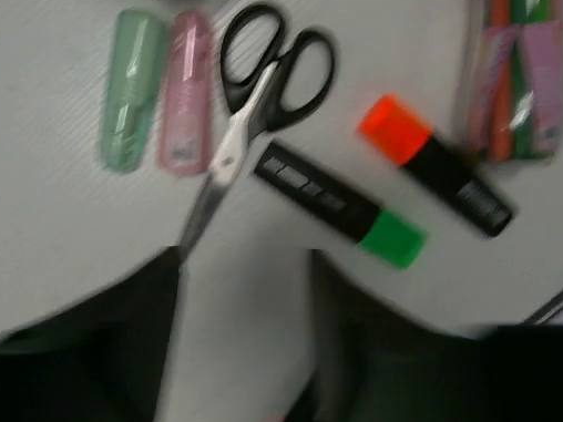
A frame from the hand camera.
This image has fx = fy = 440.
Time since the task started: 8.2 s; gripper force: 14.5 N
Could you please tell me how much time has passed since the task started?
8.2 seconds.
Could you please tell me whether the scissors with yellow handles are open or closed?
The scissors actually have black handles, and their blades look closed.
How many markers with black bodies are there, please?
Two.
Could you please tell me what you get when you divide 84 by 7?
Dividing 84 by 7 gives 12.
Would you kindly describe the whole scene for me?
A pair of scissors lies on a pale surface among several markers, including a pink one, a light green one and two black ones with green and orange ends. A pack of colourful items is partly visible at the upper right. Dark, blurry gripper fingers reach in from the bottom.
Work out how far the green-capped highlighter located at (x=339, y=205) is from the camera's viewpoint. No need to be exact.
24 centimetres
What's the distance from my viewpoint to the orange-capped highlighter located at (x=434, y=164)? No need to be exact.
25 centimetres
